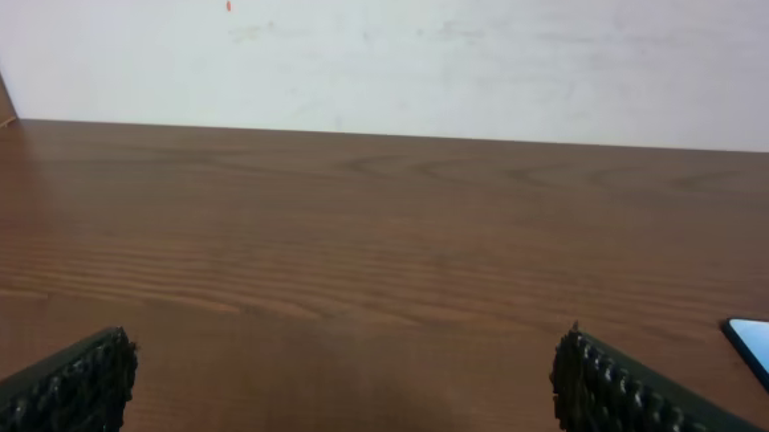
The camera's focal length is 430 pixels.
* **lateral gap to the phone at (747, 331):** 28.4 cm right
